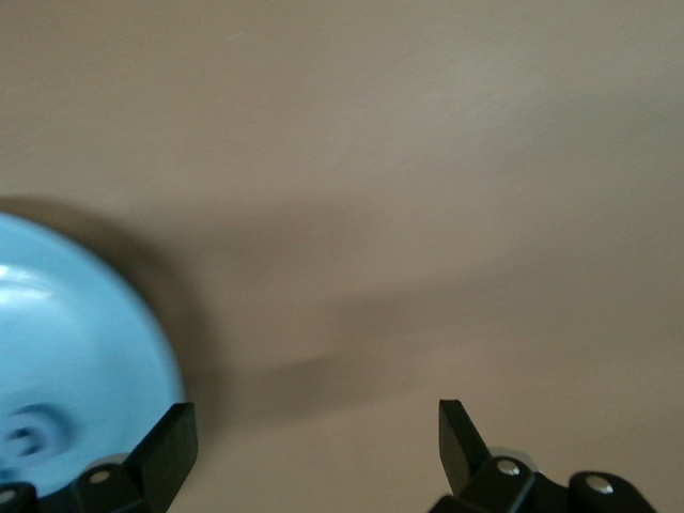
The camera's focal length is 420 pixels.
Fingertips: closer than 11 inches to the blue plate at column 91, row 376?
yes
